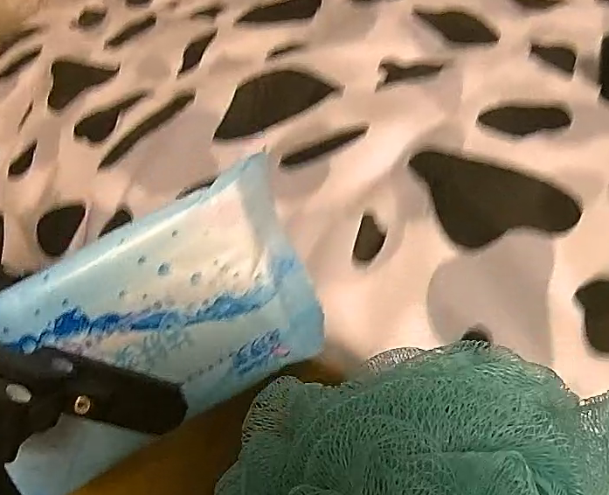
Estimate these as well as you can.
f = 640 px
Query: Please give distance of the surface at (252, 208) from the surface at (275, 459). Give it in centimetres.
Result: Approx. 10.8 cm.
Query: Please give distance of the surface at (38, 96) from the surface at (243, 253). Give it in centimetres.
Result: Approx. 52.0 cm.
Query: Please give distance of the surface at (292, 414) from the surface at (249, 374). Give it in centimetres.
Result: Approx. 9.8 cm.
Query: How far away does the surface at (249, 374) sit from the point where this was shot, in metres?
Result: Approx. 0.227 m.
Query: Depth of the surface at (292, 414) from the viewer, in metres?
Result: Approx. 0.131 m.
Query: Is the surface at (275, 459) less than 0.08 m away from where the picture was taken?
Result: No.
